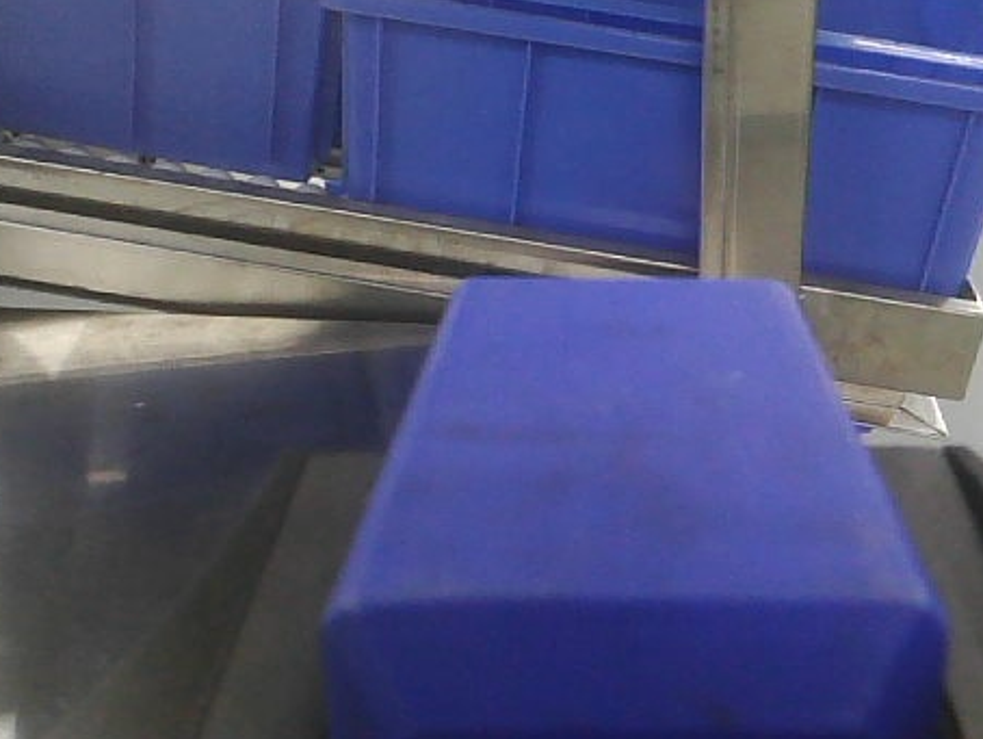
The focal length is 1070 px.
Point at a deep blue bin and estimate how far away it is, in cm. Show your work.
Location: (633, 571)
Edges: (360, 533), (906, 533)
Size in pixels = 906 - 360 = 546 px
Physical size ≈ 3.9 cm
Depth = focal length * physical size / size in pixels = 1070 * 3.9 / 546 = 7.6 cm
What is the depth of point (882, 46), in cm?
68.3
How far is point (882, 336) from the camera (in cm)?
72.7
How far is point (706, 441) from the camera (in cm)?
8.7
